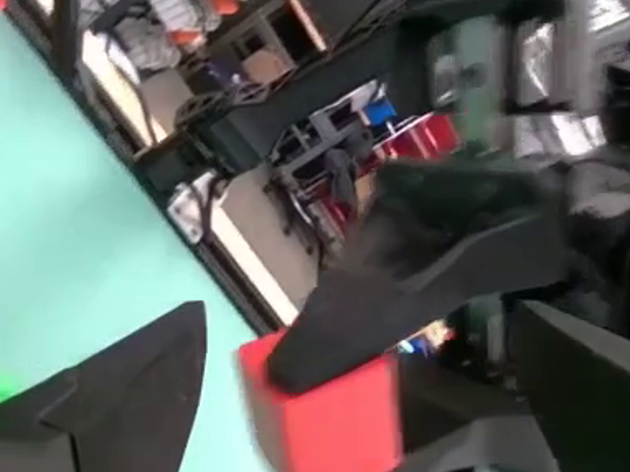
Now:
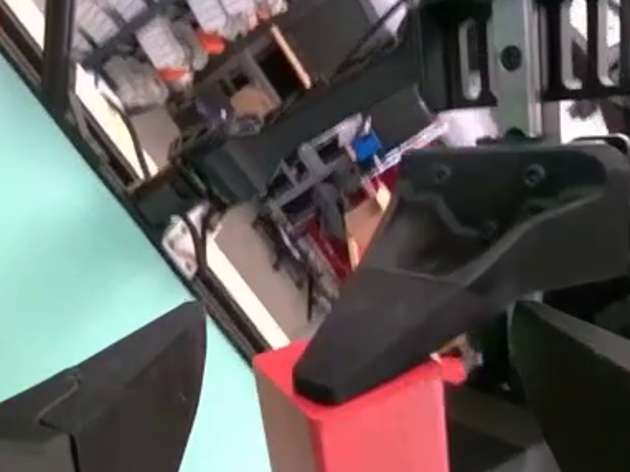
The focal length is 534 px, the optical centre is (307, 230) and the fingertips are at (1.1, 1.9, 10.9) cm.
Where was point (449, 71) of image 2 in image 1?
[421, 79]
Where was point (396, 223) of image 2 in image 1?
[369, 225]
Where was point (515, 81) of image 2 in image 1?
[477, 96]
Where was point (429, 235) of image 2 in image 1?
[397, 238]
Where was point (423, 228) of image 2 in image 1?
[391, 232]
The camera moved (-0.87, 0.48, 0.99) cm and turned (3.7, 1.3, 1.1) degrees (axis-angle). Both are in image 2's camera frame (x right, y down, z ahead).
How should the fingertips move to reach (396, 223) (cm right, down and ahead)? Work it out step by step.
Same point in image 1: (369, 225)
Lens distortion: small
Corrected for the turn = (369, 225) rotated by (-3.7, -1.3, -1.1) degrees = (357, 258)
Disparity in x = 357 − 396 = -39 px
Pixels from centre = 357 − 307 = 50 px
Depth = (focal length × move right − pixels from centre × move ahead) / disparity = (534 × (-0.87) − 50 × 0.99) / (-39) = (-464.58 − 49.5) / (-39) = -514.08 / (-39) = 13.2 cm
Right of the camera = (x − centre x) × depth / focal length = (396 − 307) × 13.2 / 534 = 2.2 cm
Down from the camera = (y − centre y) × depth / focal length = (223 − 230) × 13.2 / 534 = -0.2 cm
Offset = (right, down, depth) − fingertips = (2.2, -0.2, 13.2) − (1.1, 1.9, 10.9) = (1.1, -2.1, 2.3) cm
Is that point where the fingertips would close? no
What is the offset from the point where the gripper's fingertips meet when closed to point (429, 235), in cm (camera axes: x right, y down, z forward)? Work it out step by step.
Same point in image 1: (397, 238)
Lens distortion: small
Corrected for the turn = (397, 238) rotated by (-3.7, -1.3, -1.1) degrees = (385, 271)
Disparity in x = 385 − 429 = -44 px
Pixels from centre = 385 − 307 = 78 px
Depth = (focal length × move right − pixels from centre × move ahead) / disparity = (534 × (-0.87) − 78 × 0.99) / (-44) = (-464.58 − 77.22) / (-44) = -541.8 / (-44) = 12.3 cm
Right of the camera = (x − centre x) × depth / focal length = (429 − 307) × 12.3 / 534 = 2.8 cm
Down from the camera = (y − centre y) × depth / focal length = (235 − 230) × 12.3 / 534 = 0.1 cm
Offset = (right, down, depth) − fingertips = (2.8, 0.1, 12.3) − (1.1, 1.9, 10.9) = (1.7, -1.8, 1.4) cm
Is that point where the fingertips would close? no
